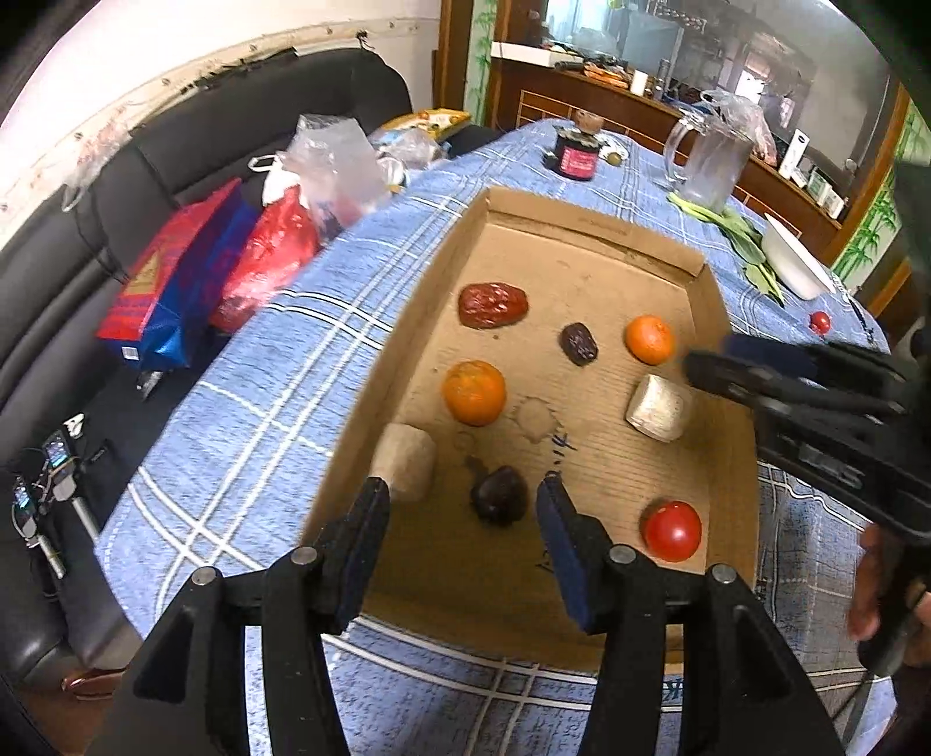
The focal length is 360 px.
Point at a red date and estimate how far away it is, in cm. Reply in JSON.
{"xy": [486, 305], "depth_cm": 20.7}
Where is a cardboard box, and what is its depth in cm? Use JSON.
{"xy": [454, 578], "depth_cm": 14.6}
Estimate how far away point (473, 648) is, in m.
0.101
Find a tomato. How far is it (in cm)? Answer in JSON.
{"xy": [670, 528], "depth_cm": 13.9}
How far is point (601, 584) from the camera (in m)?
0.068
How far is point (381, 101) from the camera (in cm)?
86.8
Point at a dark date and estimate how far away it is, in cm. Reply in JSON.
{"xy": [576, 339], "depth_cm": 20.4}
